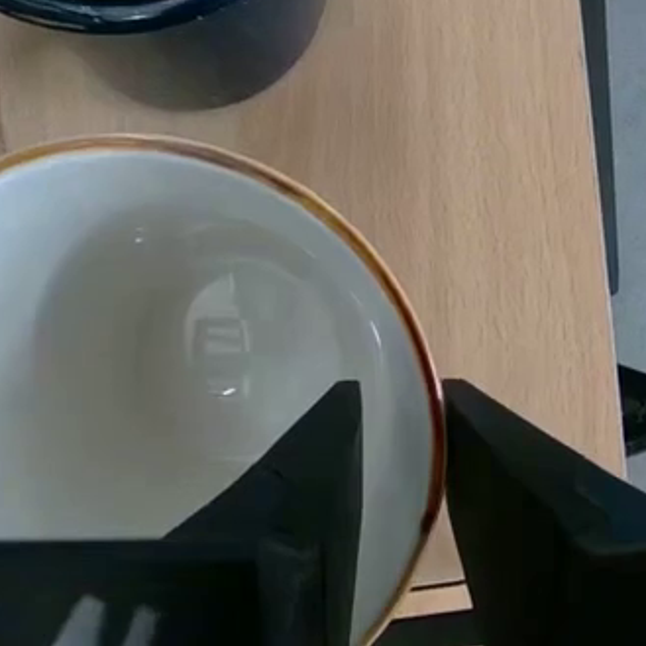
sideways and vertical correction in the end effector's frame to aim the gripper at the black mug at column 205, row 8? 3.9 centimeters to the left / 6.5 centimeters up
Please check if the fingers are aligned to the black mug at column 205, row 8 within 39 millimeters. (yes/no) no
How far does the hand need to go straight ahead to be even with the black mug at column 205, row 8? ~4.2 centimeters
